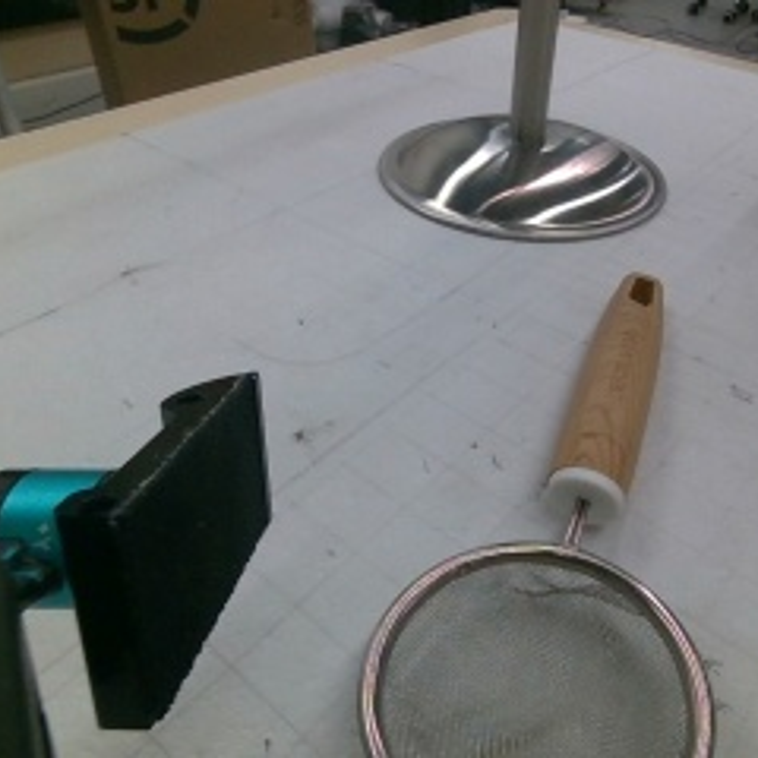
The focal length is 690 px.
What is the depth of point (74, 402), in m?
0.213
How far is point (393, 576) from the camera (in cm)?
17.2
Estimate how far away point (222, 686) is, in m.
0.148
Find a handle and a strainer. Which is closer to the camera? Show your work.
Handle: at (598, 443), depth ~ 18.4 cm
Strainer: at (535, 658), depth ~ 15.8 cm
Comparison: 15.8 < 18.4
Answer: strainer
